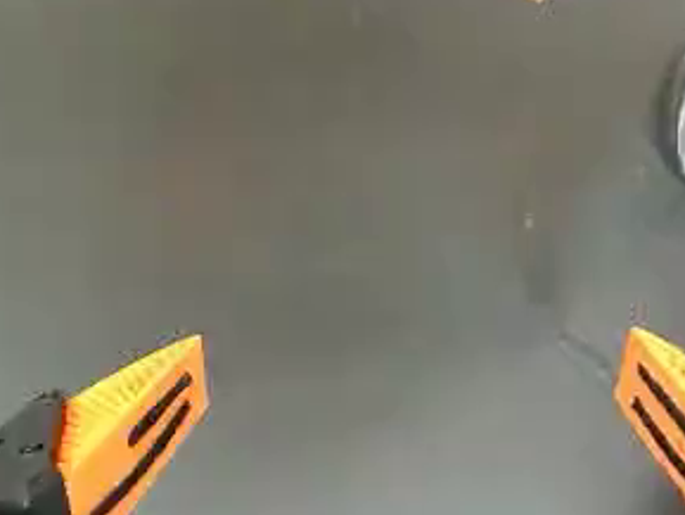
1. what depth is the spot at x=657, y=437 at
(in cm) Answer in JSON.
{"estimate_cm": 16.0}
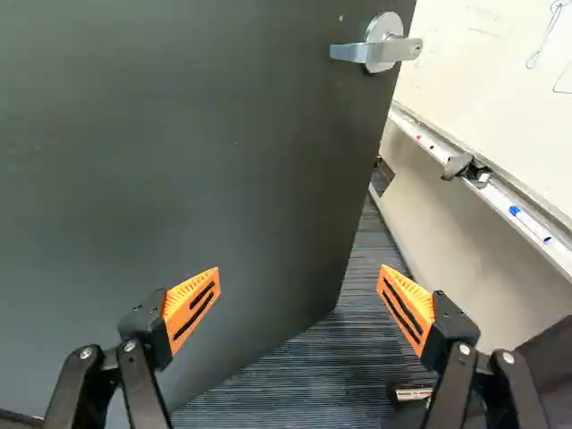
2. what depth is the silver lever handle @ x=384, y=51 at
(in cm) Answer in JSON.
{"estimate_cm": 28.7}
